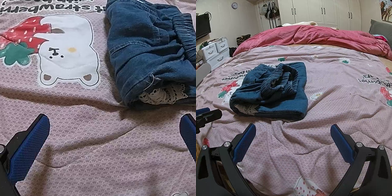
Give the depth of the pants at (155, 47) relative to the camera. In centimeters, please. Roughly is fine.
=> 16
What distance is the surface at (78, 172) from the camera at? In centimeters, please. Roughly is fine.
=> 14
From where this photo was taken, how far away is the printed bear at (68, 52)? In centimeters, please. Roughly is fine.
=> 20
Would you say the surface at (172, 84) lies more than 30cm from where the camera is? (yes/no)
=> no
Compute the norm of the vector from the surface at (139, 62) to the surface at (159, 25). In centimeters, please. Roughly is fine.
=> 9
